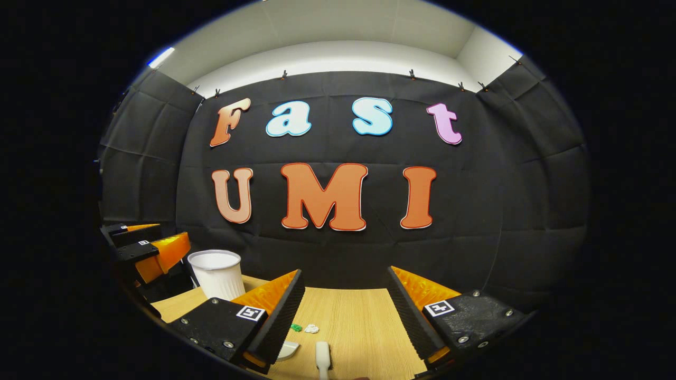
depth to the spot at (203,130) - 74.2 centimetres.
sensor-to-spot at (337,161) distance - 70.4 centimetres.
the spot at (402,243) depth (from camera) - 67.8 centimetres.
